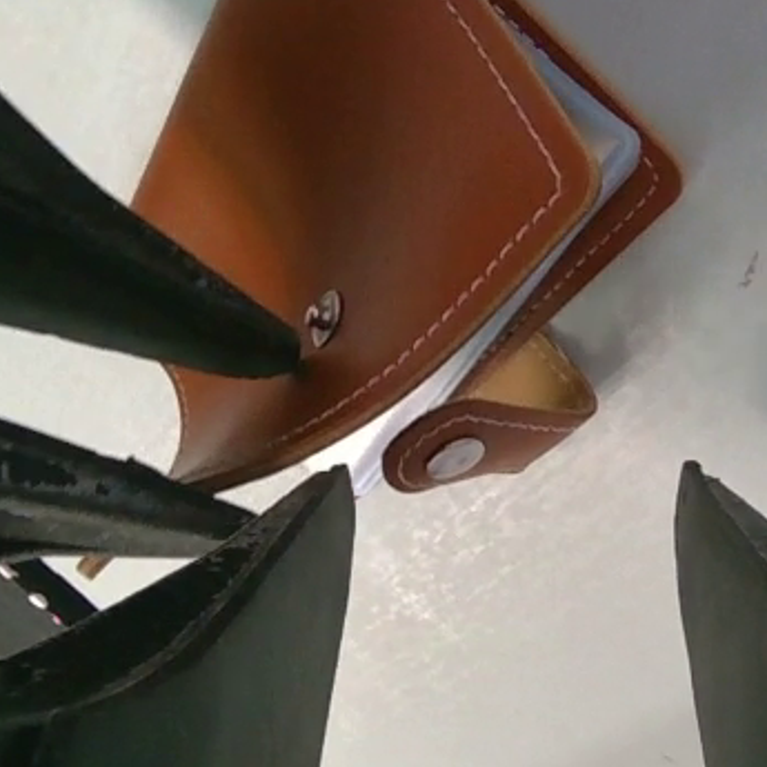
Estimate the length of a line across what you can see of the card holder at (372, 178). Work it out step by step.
True size ~ 7.7 cm
Edges: (167, 122), (584, 284)
Size in the image = sqrt((584 - 167)**2 + (284 - 122)**2) = 447 px
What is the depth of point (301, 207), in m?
0.147
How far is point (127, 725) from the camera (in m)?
0.064
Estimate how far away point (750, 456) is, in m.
0.168
